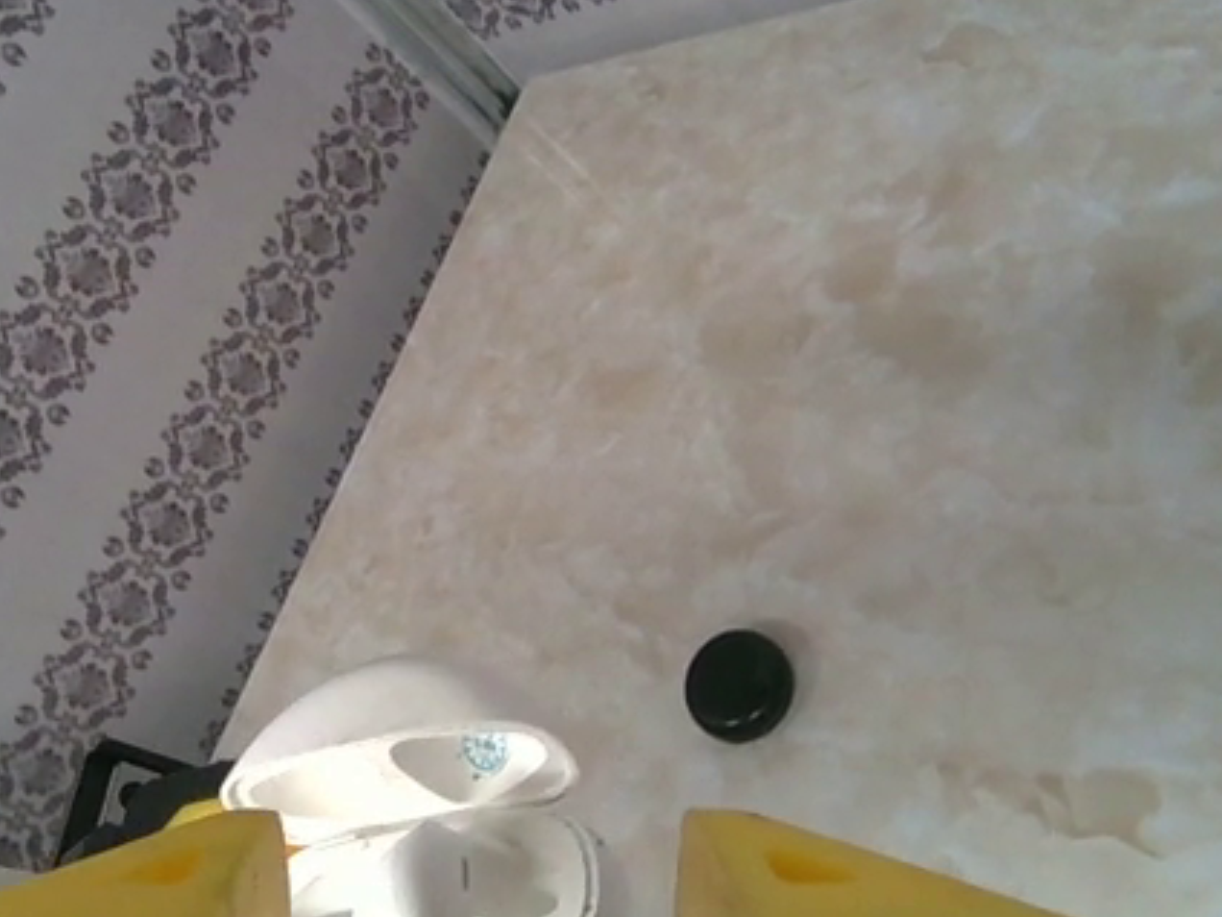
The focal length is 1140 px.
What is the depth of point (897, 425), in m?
0.515
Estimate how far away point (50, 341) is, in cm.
72.3
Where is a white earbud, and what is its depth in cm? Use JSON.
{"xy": [413, 915], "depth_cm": 12.7}
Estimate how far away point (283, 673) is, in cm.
73.2
